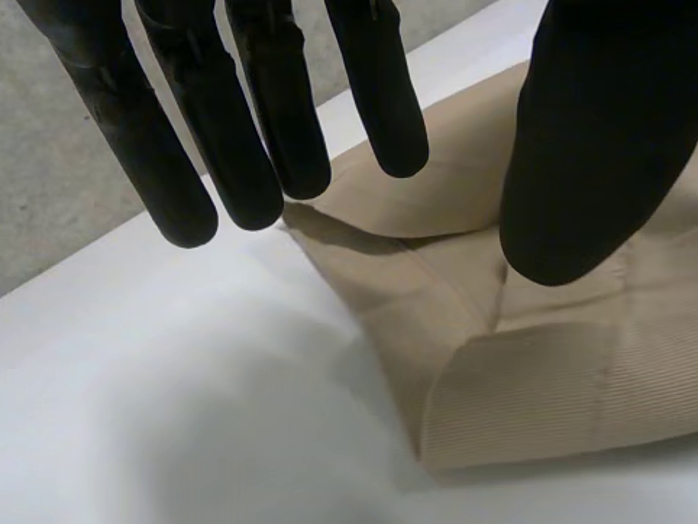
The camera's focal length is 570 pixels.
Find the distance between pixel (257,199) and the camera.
5.3 in

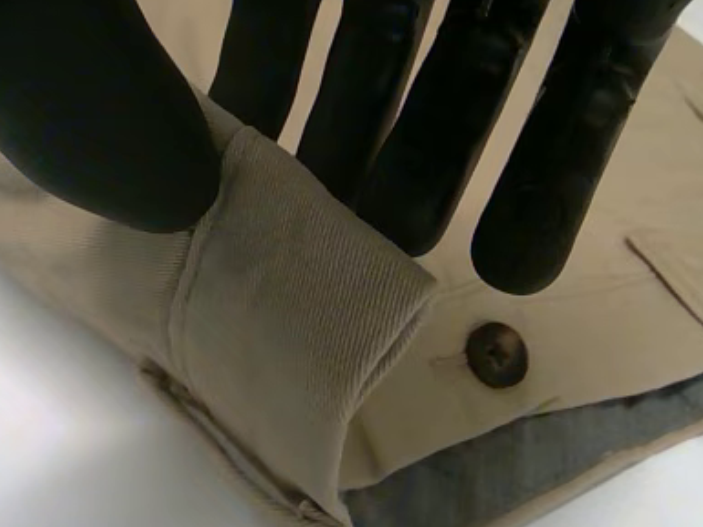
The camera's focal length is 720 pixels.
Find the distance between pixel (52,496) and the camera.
5.9 in

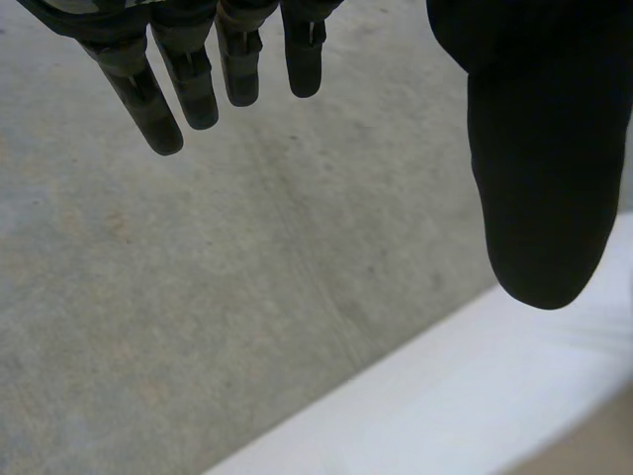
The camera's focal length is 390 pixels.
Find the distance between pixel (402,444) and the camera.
17.0 in

